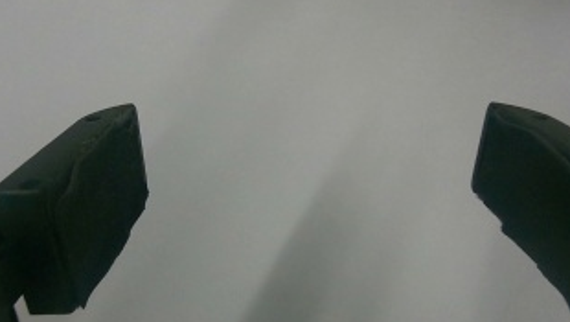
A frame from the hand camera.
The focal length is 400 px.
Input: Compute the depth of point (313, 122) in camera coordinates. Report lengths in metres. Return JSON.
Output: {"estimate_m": 0.196}
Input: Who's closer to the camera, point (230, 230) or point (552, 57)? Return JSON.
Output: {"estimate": "point (230, 230)"}
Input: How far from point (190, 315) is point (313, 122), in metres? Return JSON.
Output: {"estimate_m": 0.101}
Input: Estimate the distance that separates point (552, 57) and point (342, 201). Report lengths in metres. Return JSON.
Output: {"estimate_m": 0.161}
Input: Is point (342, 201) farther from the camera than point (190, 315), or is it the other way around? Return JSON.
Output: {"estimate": "point (342, 201)"}
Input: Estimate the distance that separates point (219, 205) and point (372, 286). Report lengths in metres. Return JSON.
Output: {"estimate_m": 0.071}
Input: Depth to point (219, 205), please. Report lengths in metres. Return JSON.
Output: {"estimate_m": 0.172}
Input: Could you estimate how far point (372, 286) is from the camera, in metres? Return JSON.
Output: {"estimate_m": 0.161}
